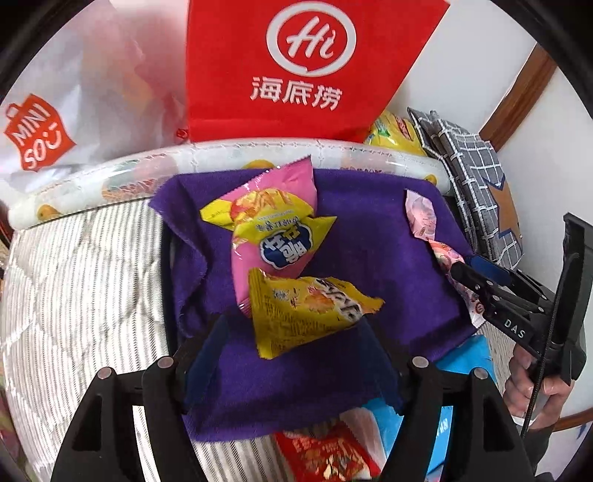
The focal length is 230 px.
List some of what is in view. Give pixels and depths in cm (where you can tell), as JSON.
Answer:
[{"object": "long pink packet", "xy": [448, 260]}, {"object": "purple cloth", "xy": [371, 267], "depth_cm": 21.9}]

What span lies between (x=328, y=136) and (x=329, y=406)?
0.903 feet

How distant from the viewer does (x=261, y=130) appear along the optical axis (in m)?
0.226

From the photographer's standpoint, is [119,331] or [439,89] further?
[439,89]

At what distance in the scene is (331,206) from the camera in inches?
9.40

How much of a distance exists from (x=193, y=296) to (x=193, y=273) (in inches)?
0.72

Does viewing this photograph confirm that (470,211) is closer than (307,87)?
No

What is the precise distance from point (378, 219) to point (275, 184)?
0.451 feet

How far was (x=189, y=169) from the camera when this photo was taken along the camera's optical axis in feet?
0.580

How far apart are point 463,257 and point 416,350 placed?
139mm

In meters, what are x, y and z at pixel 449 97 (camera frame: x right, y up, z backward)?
(0.335, 0.342, -0.306)

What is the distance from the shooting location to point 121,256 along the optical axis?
0.168 meters

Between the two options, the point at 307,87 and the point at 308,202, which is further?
the point at 307,87

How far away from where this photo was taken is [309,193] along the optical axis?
0.550ft

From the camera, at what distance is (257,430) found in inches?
4.32

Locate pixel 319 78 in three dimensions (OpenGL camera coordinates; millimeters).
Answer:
(27, 180, -176)

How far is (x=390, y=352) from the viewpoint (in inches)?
3.06

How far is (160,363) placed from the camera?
0.067 metres
